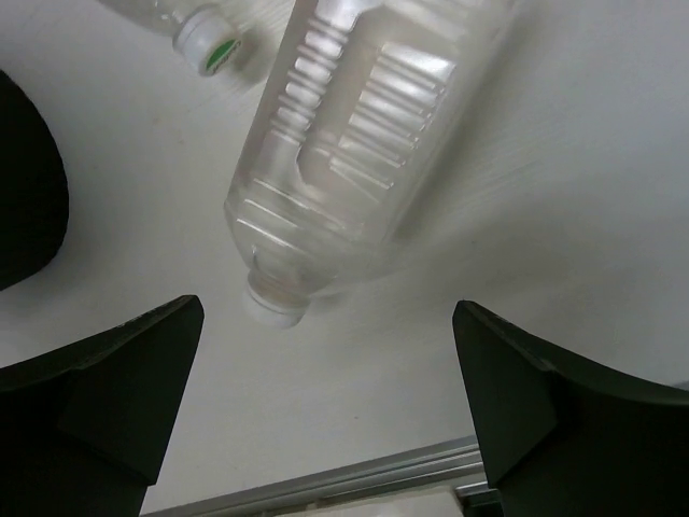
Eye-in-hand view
Camera-wise, the point at (x=102, y=268) or the point at (x=483, y=282), which is closer? Reply in plain English.
Answer:
Closer: the point at (x=483, y=282)
Can you measure the point at (x=144, y=390) to the point at (x=483, y=282)? Reply in plain English.
Answer:
approx 21.0 cm
i need the depth for the point at (x=144, y=390)
Reply in plain English.
Answer:
I'd say 11.0 cm.
What distance separates the point at (x=630, y=469) from the camera? Reply in plain English.
Answer:
Depth: 6.0 cm.
